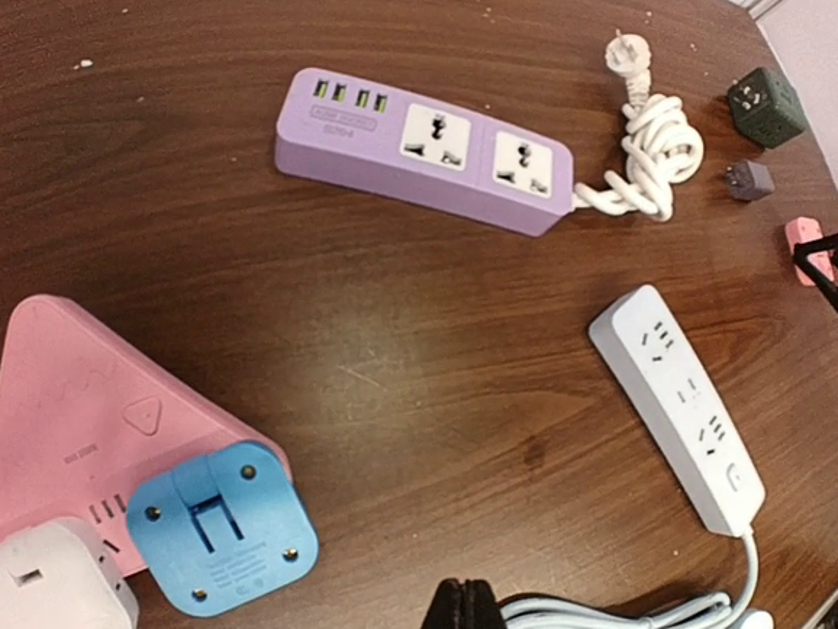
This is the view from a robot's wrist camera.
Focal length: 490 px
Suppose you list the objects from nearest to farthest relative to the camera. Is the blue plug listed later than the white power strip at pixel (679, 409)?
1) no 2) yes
1

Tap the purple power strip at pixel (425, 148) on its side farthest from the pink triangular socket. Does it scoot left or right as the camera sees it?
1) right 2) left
2

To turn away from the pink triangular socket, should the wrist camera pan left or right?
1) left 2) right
2

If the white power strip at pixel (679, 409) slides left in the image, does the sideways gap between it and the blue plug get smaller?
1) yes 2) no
1

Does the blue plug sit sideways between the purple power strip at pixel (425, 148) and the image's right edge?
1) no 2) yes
1

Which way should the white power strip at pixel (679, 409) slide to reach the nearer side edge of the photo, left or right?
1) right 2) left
1

